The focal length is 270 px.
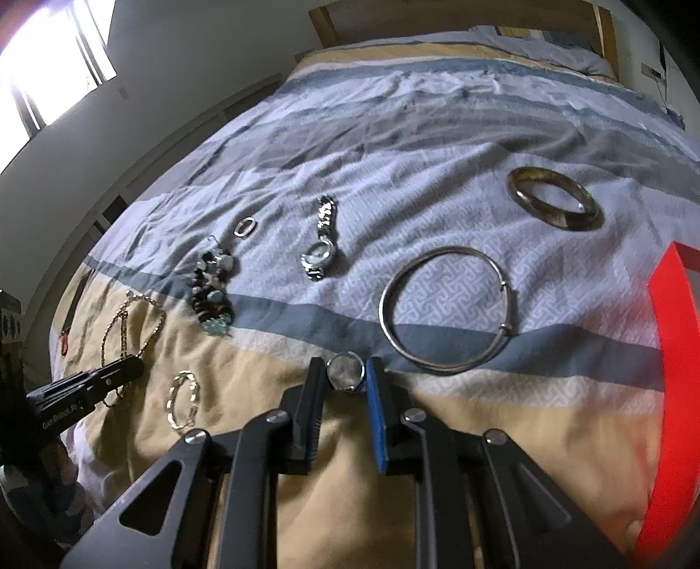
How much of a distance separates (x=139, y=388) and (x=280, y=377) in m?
0.136

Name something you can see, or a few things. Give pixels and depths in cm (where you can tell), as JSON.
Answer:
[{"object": "metal wristwatch", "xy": [321, 241], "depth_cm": 18.4}, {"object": "red box", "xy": [674, 350]}, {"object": "thin silver bangle", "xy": [446, 306]}, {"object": "dark thick bangle", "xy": [553, 203]}]

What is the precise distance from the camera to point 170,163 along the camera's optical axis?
1.055 meters

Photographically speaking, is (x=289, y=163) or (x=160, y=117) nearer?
(x=289, y=163)

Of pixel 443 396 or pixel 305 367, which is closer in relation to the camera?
pixel 443 396

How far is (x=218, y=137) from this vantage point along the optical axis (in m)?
0.617

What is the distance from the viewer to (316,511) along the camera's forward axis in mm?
84

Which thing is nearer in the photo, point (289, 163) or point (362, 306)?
point (362, 306)

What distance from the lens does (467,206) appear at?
0.526 ft

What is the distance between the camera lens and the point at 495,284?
0.122 metres

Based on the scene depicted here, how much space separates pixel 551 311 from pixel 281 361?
137mm

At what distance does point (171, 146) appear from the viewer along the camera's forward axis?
3.355 ft

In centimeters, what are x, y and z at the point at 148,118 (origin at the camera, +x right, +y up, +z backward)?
(-98.5, 87.6, -84.4)

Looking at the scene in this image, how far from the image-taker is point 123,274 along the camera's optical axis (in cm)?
28.2

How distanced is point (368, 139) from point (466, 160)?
0.129 metres

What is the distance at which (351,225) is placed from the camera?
0.183 m

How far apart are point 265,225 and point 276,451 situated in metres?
0.191

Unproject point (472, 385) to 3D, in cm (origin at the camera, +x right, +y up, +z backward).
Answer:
(5.1, -3.7, -9.7)
